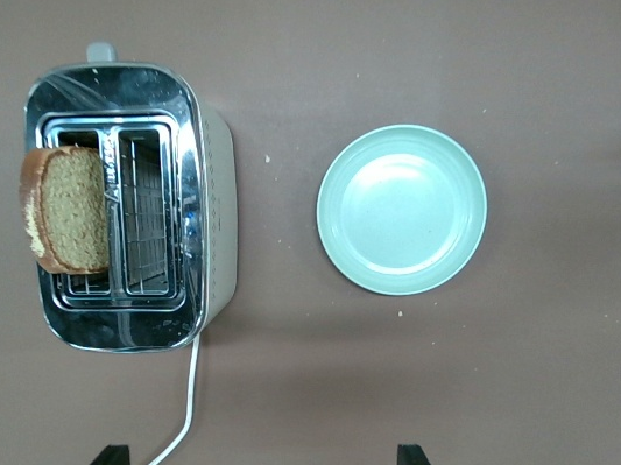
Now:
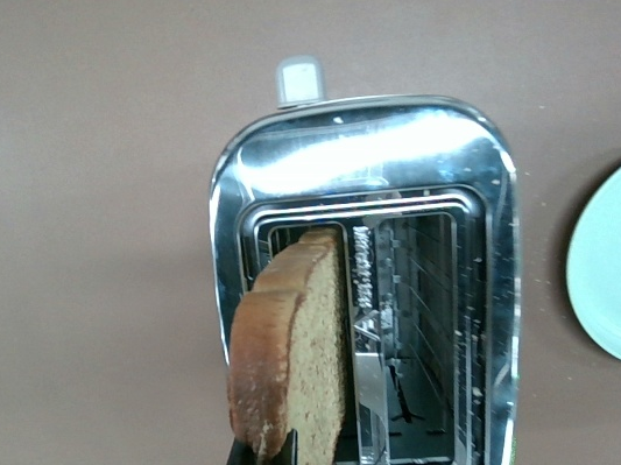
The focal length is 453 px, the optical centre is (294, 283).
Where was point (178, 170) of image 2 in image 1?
hidden
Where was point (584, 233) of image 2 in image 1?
[330, 190]
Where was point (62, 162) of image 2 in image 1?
out of view
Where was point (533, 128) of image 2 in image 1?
[301, 117]
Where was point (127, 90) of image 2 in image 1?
[26, 65]
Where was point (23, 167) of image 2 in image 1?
out of view
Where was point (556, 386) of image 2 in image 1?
[322, 308]
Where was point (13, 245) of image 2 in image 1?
out of view
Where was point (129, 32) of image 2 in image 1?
[30, 26]
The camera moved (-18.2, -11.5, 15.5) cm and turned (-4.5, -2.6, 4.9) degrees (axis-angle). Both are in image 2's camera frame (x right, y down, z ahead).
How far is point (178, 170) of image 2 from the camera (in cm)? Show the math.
In image 1: hidden, so can't triangulate
Depth by eye: about 39.5 cm
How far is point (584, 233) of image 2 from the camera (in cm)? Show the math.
In image 1: (330, 190)
Lens distortion: small
Without the rotation = (330, 190) rotated by (4.5, 2.6, -4.9) degrees = (342, 148)
Parallax in x = 342 - 584 = -242 px
Pixels from centre = 342 - 294 = 48 px
Depth = (focal length * move right - pixels from centre * move ahead) / parallax = (453 * (-18.2) - 48 * 15.5) / (-242) = (-8244.6 - 744) / (-242) = -8988.6 / (-242) = 37.1 cm
